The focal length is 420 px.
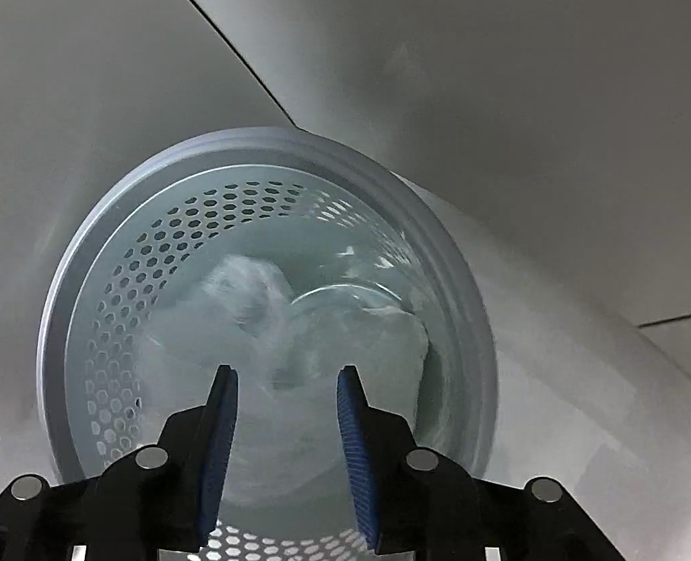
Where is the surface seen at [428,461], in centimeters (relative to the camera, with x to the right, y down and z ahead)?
(1.8, 3.7, 7.8)

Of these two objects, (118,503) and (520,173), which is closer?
(118,503)

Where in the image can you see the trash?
(244, 299)

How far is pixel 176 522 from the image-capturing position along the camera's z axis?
5.9 centimetres

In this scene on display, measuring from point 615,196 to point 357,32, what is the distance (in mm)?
152

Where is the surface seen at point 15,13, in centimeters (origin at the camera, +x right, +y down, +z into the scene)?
(-15.3, -13.4, 12.0)

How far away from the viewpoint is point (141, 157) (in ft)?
0.829

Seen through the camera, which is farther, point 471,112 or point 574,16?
point 471,112

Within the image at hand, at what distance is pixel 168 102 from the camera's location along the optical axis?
0.802ft

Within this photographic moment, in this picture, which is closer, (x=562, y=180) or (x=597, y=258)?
(x=562, y=180)

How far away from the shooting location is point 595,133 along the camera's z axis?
0.474 ft

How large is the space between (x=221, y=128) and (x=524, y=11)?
0.253 m

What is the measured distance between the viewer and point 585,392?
1.061 feet

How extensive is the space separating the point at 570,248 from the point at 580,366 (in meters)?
0.126

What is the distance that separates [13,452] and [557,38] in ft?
1.593

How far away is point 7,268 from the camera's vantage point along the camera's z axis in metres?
0.200

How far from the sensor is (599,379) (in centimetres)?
32.2

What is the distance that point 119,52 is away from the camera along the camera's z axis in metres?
0.188
